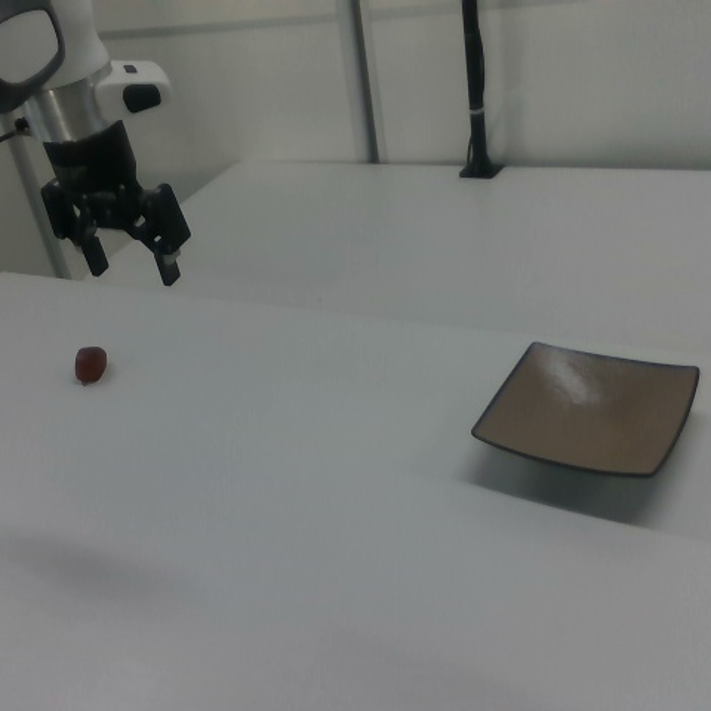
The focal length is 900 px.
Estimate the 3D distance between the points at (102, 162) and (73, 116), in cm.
5.1
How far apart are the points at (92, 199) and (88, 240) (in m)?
0.067
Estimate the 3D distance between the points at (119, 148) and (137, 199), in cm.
5.0
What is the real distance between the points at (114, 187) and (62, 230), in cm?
10.3
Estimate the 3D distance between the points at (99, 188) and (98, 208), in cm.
4.7
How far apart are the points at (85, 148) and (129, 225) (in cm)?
8.7
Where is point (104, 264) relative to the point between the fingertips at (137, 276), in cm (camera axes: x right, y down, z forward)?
-3.7, -1.4, 2.0
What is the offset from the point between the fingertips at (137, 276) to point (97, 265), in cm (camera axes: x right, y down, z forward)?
-4.3, -1.2, 1.0
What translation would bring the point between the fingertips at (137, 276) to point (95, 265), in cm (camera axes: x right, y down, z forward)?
-4.4, -1.1, 0.8
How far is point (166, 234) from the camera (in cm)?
84.2
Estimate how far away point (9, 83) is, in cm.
67.8
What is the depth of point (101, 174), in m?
0.812
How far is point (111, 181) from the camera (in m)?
0.819
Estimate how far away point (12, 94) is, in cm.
68.6
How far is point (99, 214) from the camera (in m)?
0.867
